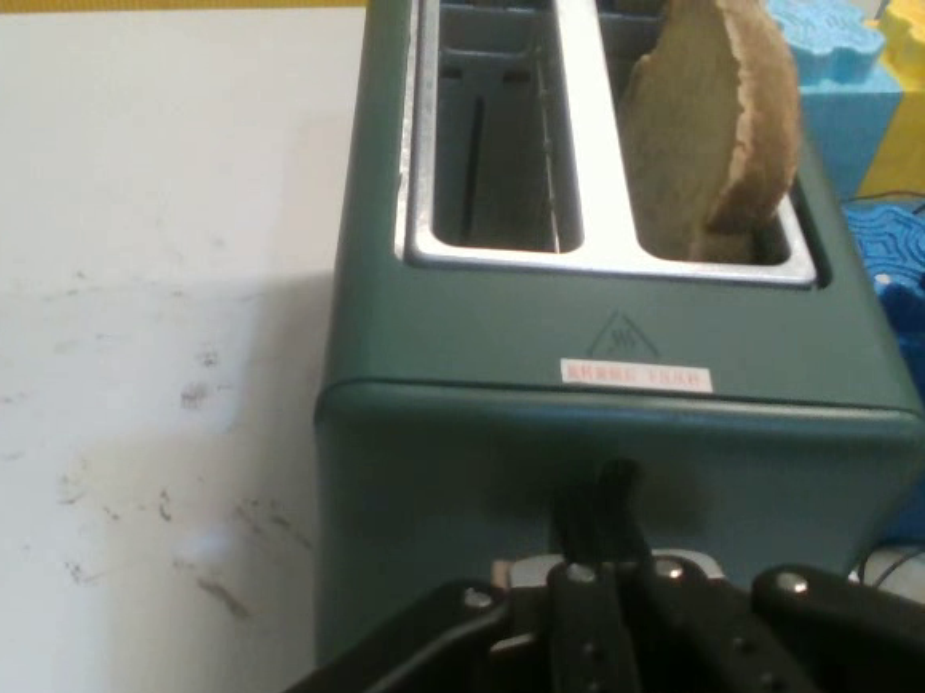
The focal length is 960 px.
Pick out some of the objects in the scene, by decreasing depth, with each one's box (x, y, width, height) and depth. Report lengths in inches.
bread slice: [618, 0, 184, 262]; 9.6 in
green toaster: [315, 0, 610, 659]; 7.8 in

